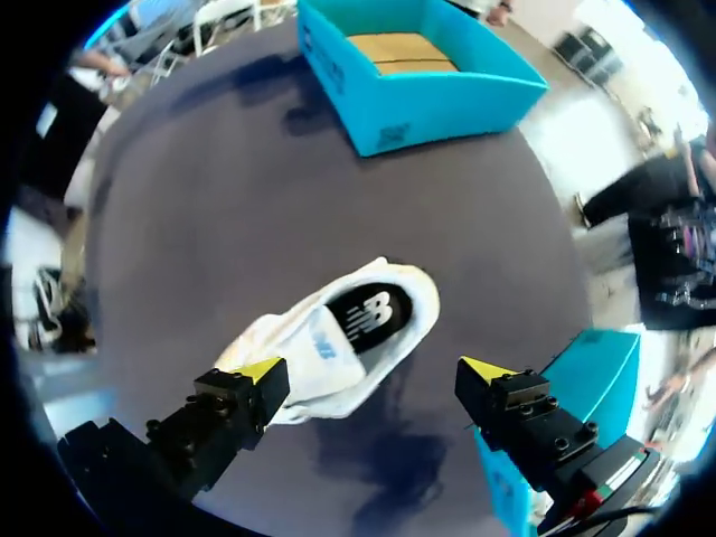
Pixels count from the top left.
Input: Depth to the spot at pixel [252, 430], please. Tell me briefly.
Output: The distance from the camera to the spot at pixel [252, 430] is 6.8cm.
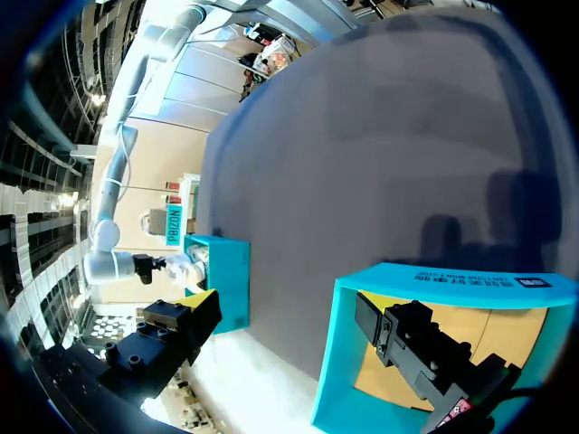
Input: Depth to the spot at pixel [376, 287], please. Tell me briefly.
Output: The distance from the camera to the spot at pixel [376, 287] is 16.8cm.
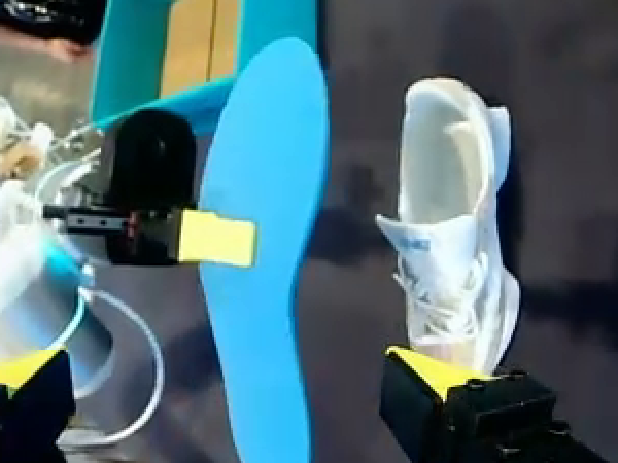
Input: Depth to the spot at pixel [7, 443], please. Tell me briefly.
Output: The distance from the camera to the spot at pixel [7, 443] is 6.2cm.
